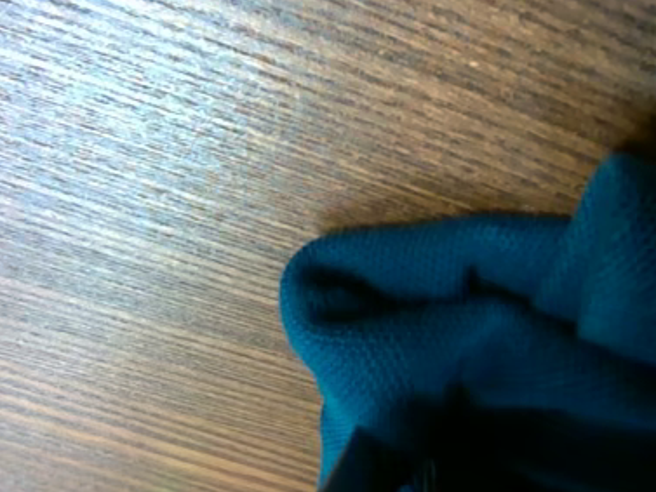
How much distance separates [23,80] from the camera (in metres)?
0.083

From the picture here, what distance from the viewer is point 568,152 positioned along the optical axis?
7.0 cm

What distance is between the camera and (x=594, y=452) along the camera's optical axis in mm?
84

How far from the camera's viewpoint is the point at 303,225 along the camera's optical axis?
0.089 meters

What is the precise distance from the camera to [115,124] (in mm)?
84

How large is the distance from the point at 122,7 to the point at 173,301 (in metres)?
0.054

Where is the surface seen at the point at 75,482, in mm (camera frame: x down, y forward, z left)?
(67, 173, 70)

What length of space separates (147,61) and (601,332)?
6.9 centimetres

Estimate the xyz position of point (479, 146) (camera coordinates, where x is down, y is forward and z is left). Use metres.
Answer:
(-0.013, 0.073, -0.020)

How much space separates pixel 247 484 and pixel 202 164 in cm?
10.1

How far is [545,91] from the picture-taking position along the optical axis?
0.215 ft

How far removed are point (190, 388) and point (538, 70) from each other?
0.320 feet

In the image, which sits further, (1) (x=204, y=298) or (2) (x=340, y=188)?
(1) (x=204, y=298)

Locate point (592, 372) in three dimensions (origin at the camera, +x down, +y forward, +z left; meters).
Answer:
(0.018, 0.075, -0.037)

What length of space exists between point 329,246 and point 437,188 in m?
0.019

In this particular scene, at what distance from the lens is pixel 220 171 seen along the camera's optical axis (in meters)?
0.086

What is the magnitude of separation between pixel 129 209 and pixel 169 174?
0.038 ft

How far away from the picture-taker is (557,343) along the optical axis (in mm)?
76

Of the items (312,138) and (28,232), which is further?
(28,232)

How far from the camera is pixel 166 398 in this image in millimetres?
132
